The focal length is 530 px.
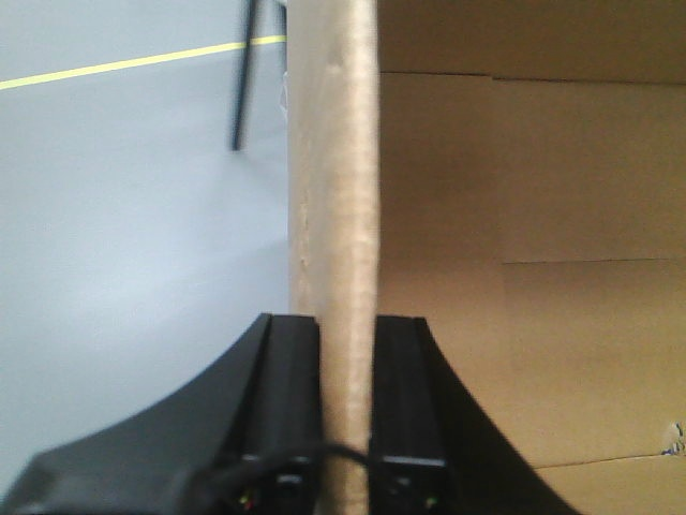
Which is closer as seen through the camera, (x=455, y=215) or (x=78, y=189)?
(x=455, y=215)

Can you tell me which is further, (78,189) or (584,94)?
(78,189)

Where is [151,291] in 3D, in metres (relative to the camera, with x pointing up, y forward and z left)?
(-0.123, 1.116, 0.376)

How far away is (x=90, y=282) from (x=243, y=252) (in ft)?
1.080

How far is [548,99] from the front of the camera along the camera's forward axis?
0.367m

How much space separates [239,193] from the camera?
126.4 cm

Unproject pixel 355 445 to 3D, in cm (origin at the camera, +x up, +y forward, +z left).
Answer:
(-3.4, 8.6, -0.4)

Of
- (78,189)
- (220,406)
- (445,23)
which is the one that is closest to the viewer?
(220,406)

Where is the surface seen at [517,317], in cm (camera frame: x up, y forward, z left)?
(-5.4, 34.2, -12.0)

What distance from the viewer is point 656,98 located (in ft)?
1.251

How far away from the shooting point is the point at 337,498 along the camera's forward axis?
0.088 metres

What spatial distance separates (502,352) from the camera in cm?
33.8

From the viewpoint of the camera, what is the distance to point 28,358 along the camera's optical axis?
3.596 feet

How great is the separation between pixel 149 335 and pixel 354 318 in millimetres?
1095

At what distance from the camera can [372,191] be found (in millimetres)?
98

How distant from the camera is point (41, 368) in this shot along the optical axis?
42.77 inches

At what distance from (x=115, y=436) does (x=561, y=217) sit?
0.341 meters

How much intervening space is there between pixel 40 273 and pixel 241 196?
457 mm

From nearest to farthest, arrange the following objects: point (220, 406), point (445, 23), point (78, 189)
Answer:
point (220, 406)
point (445, 23)
point (78, 189)

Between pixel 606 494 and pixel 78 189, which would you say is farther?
pixel 78 189

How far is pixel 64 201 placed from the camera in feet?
3.819

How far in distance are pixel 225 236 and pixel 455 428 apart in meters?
1.152

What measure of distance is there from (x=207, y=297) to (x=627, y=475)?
939 millimetres
